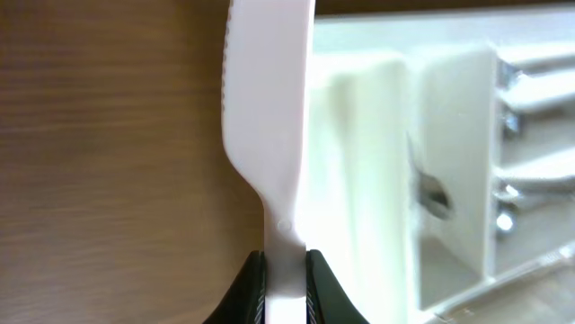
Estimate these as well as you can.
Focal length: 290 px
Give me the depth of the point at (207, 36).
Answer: approximately 185 mm
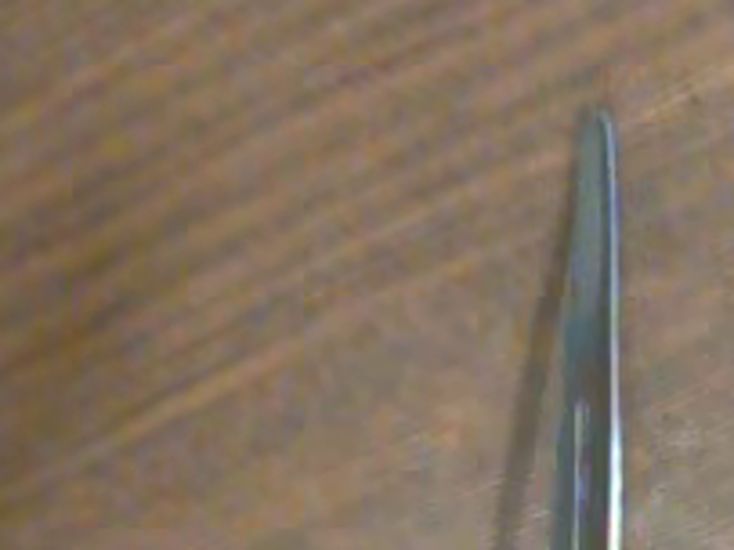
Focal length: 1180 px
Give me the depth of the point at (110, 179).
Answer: approximately 186 mm
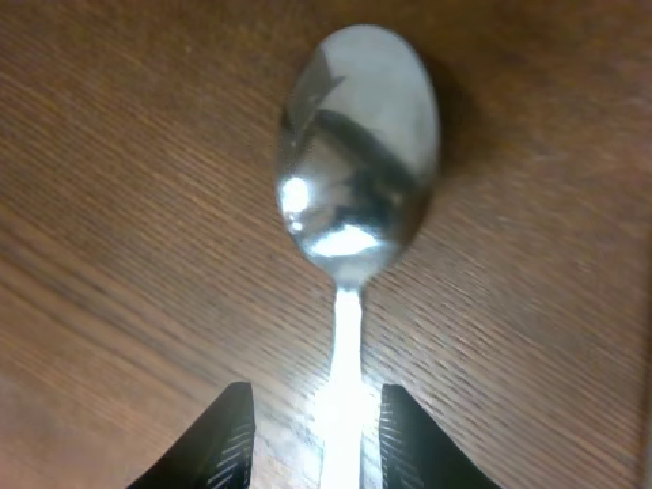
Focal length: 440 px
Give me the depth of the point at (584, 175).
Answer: approximately 120 mm
